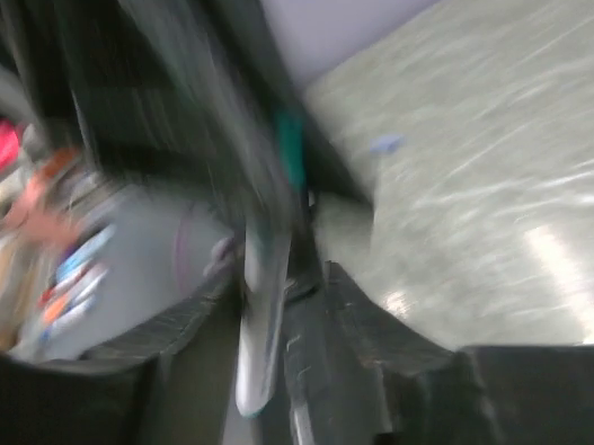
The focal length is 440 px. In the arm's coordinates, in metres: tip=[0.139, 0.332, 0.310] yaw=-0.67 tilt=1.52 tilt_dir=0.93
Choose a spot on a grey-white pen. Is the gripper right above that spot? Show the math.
Grey-white pen: at (263, 331)
Spot straight below the gripper: (281, 272)
Gap right in the picture: about -0.004 m
Gap up in the picture: about -0.021 m
Picture right, in the arm's axes = (cos(yaw), sin(yaw)) = (cos(-0.67), sin(-0.67)) = (0.784, -0.621)
Picture up, in the arm's axes = (-sin(yaw), cos(yaw)) = (0.621, 0.784)
Move = gap right * picture right + gap up * picture up = -0.004 * (0.784, -0.621) + (-0.021) * (0.621, 0.784) = (-0.016, -0.014) m
Goal = tip + move = (0.139, 0.332) + (-0.016, -0.014) = (0.123, 0.318) m
Length of the move = sqrt((-0.016)^2 + (-0.014)^2) = 0.021 m
Lined up (within 0.02 m)? 0.021 >= 0.02, so no
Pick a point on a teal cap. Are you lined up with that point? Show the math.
Teal cap: at (289, 150)
Spot straight below the gripper: (281, 272)
Gap right in the picture: about 0.035 m
Gap up in the picture: about -0.002 m
Picture right, in the arm's axes = (cos(yaw), sin(yaw)) = (cos(-0.67), sin(-0.67)) = (0.784, -0.621)
Picture up, in the arm's axes = (-sin(yaw), cos(yaw)) = (0.621, 0.784)
Move = gap right * picture right + gap up * picture up = 0.035 * (0.784, -0.621) + (-0.002) * (0.621, 0.784) = (0.026, -0.023) m
Goal = tip + move = (0.139, 0.332) + (0.026, -0.023) = (0.165, 0.309) m
Length of the move = sqrt(0.026^2 + (-0.023)^2) = 0.035 m
Lined up (within 0.02 m)? 0.035 >= 0.02, so no
